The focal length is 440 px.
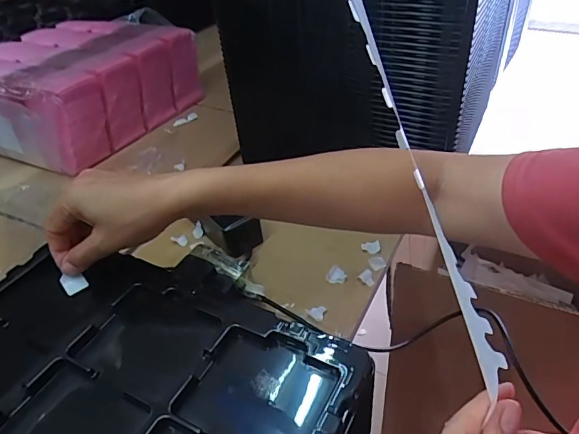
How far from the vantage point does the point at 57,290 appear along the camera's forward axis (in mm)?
417

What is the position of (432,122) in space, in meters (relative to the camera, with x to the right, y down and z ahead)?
(0.280, -0.185, 0.855)

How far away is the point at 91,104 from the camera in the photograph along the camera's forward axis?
27.86 inches

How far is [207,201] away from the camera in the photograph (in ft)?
1.241

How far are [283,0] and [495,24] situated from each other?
0.328 m

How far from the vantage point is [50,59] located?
0.789 m

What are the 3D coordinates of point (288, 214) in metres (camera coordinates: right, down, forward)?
(0.000, -0.002, 0.398)

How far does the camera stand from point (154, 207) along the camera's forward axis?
0.377 metres

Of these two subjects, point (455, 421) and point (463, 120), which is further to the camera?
point (463, 120)

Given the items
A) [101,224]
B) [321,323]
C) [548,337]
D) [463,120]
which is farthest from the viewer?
[463,120]

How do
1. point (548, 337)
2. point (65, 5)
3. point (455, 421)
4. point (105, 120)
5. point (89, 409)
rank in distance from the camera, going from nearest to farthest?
point (455, 421), point (89, 409), point (548, 337), point (105, 120), point (65, 5)

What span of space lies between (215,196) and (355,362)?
173 mm

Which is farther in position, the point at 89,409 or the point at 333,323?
the point at 333,323

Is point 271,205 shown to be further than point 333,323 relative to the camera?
No

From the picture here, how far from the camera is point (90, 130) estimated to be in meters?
0.718

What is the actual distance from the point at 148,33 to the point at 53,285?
23.49 inches

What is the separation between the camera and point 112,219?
0.375m

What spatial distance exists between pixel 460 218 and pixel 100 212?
29.7 cm

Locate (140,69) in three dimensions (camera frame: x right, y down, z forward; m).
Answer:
(-0.257, -0.256, 0.788)

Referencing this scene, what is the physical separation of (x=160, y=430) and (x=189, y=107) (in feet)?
2.253

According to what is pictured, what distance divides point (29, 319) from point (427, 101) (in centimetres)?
68.4

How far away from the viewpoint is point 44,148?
28.32 inches

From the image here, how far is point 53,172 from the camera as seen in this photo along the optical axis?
0.739m
